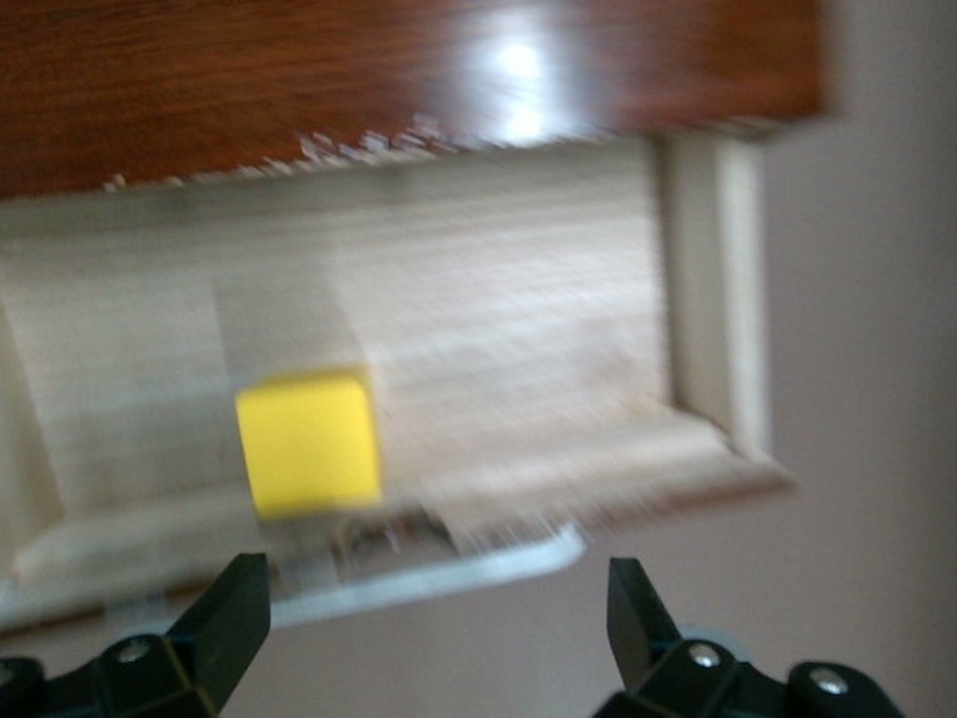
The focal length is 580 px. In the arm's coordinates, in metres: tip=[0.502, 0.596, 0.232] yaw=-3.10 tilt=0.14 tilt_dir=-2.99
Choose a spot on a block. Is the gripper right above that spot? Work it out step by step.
Block: at (307, 440)
Going straight down, the gripper lands at: (425, 477)
Offset right in the picture ≈ -0.046 m
Offset up in the picture ≈ 0.025 m
Picture right, in the arm's axes = (cos(yaw), sin(yaw)) = (cos(-3.10), sin(-3.10)) = (-0.999, -0.042)
Picture up, in the arm's axes = (-sin(yaw), cos(yaw)) = (0.042, -0.999)
Move = offset right * picture right + offset up * picture up = -0.046 * (-0.999, -0.042) + 0.025 * (0.042, -0.999) = (0.047, -0.023) m
Goal = tip + move = (0.502, 0.596) + (0.047, -0.023) = (0.549, 0.573) m
Length of the move = sqrt(0.047^2 + (-0.023)^2) = 0.052 m
Lined up (within 0.02 m)? 0.052 >= 0.02, so no
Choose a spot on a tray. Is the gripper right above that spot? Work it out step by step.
Tray: at (509, 344)
Going straight down, the gripper lands at: (425, 477)
Offset right in the picture ≈ 0.043 m
Offset up in the picture ≈ 0.055 m
Picture right, in the arm's axes = (cos(yaw), sin(yaw)) = (cos(-3.10), sin(-3.10)) = (-0.999, -0.042)
Picture up, in the arm's axes = (-sin(yaw), cos(yaw)) = (0.042, -0.999)
Move = offset right * picture right + offset up * picture up = 0.043 * (-0.999, -0.042) + 0.055 * (0.042, -0.999) = (-0.041, -0.057) m
Goal = tip + move = (0.502, 0.596) + (-0.041, -0.057) = (0.461, 0.539) m
Length of the move = sqrt((-0.041)^2 + (-0.057)^2) = 0.070 m
Lined up (within 0.02 m)? 0.070 >= 0.02, so no
